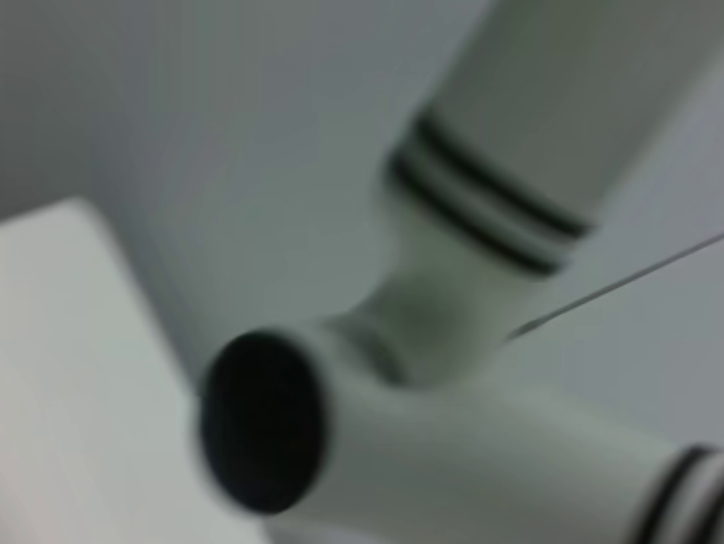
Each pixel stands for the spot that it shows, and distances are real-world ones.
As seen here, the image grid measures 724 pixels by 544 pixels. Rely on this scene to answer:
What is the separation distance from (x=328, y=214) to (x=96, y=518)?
0.753 ft

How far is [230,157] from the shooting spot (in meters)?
0.652

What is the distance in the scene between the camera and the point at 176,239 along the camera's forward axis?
660 millimetres

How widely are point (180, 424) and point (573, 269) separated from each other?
9.91 inches

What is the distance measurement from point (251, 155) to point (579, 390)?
24.4 cm

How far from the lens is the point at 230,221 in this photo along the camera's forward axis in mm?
656

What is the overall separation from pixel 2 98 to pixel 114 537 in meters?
0.284

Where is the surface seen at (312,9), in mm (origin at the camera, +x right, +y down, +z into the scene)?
(-29, -153, 638)

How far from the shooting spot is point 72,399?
0.541 metres

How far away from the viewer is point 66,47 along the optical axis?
65.0 cm

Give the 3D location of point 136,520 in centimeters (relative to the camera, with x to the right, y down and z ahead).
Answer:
(-11.5, 12.6, 54.8)

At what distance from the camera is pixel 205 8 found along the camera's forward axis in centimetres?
64.2

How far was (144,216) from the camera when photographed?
659 millimetres

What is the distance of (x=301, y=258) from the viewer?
65.6 centimetres

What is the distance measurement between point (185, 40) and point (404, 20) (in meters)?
0.129

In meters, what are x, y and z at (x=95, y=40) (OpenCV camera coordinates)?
(-0.157, -0.137, 0.649)

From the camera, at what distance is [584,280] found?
2.116ft

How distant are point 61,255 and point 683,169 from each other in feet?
1.176
